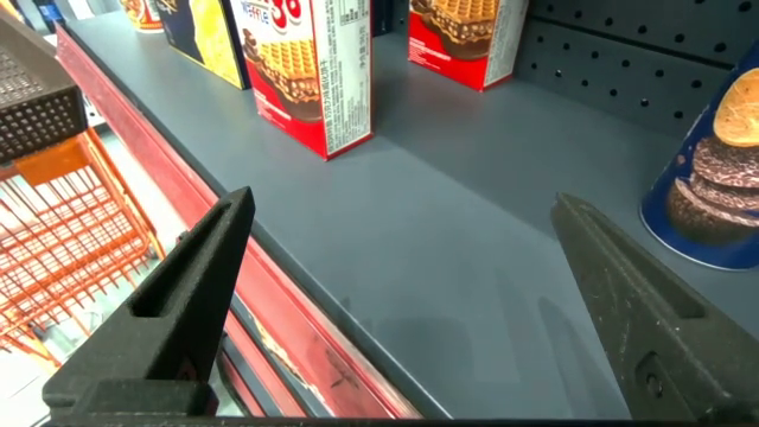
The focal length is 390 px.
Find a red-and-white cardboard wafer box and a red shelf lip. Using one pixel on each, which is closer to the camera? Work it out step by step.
Red-and-white cardboard wafer box: at (465, 31), depth ~ 37.3 cm
Red shelf lip: at (336, 369), depth ~ 20.9 cm
Comparison: 20.9 < 37.3
Closer: red shelf lip
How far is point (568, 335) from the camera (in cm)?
19.4
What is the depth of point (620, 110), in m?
0.36
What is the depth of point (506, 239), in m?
0.24
